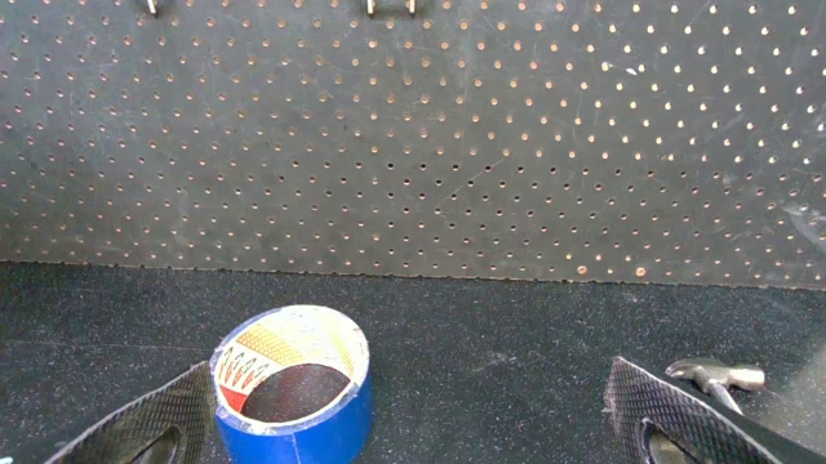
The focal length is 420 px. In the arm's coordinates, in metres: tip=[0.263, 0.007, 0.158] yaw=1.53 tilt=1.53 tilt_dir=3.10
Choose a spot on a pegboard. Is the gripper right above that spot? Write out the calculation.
Pegboard: pixel (546, 141)
Where the gripper would land: below the image
Gap right in the image: about 0.099 m
Gap up in the image: about 0.244 m
Image right, in the arm's axes = (cos(yaw), sin(yaw)) = (cos(1.53), sin(1.53)) = (0.041, 0.999)
Image up, in the arm's axes = (-sin(yaw), cos(yaw)) = (-0.999, 0.041)
Move = gap right * image right + gap up * image up = 0.099 * (0.041, 0.999) + 0.244 * (-0.999, 0.041) = (-0.240, 0.109) m
New position = tip + move = (0.263, 0.007) + (-0.240, 0.109) = (0.023, 0.116) m
Length of the move = sqrt((-0.240)^2 + 0.109^2) = 0.264 m
Lined up (within 0.02 m)? 0.264 >= 0.02, so no
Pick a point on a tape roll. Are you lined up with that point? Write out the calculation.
Tape roll: pixel (288, 343)
Where the gripper would land: below the image
Gap right in the image: about -0.083 m
Gap up in the image: about 0.135 m
Image right, in the arm's axes = (cos(yaw), sin(yaw)) = (cos(1.53), sin(1.53)) = (0.041, 0.999)
Image up, in the arm's axes = (-sin(yaw), cos(yaw)) = (-0.999, 0.041)
Move = gap right * image right + gap up * image up = -0.083 * (0.041, 0.999) + 0.135 * (-0.999, 0.041) = (-0.138, -0.077) m
New position = tip + move = (0.263, 0.007) + (-0.138, -0.077) = (0.125, -0.070) m
Length of the move = sqrt((-0.138)^2 + (-0.077)^2) = 0.158 m
Lined up (within 0.02 m)? 0.158 >= 0.02, so no
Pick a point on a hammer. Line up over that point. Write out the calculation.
Hammer: pixel (715, 375)
Where the gripper would land: below the image
Gap right in the image: about 0.196 m
Gap up in the image: about 0.121 m
Image right, in the arm's axes = (cos(yaw), sin(yaw)) = (cos(1.53), sin(1.53)) = (0.041, 0.999)
Image up, in the arm's axes = (-sin(yaw), cos(yaw)) = (-0.999, 0.041)
Move = gap right * image right + gap up * image up = 0.196 * (0.041, 0.999) + 0.121 * (-0.999, 0.041) = (-0.113, 0.201) m
New position = tip + move = (0.263, 0.007) + (-0.113, 0.201) = (0.150, 0.208) m
Length of the move = sqrt((-0.113)^2 + 0.201^2) = 0.231 m
Lined up before moving (within 0.02 m)? 0.231 >= 0.02, so no
